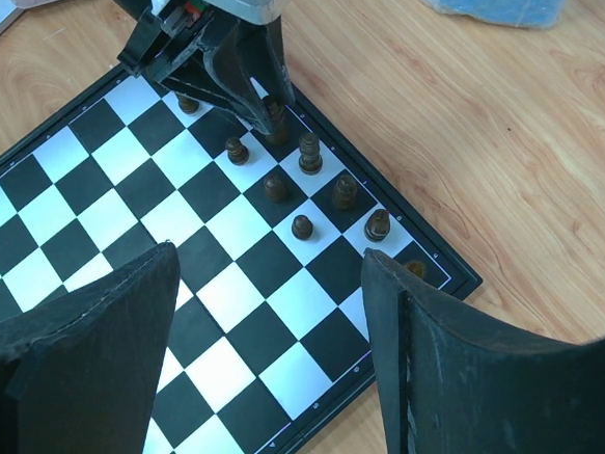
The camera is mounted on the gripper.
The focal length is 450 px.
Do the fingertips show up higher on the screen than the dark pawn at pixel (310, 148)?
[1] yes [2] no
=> [2]
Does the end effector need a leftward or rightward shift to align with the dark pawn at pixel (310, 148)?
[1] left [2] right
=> [2]
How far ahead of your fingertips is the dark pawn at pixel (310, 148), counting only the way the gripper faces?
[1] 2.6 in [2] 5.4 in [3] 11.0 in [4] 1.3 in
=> [2]
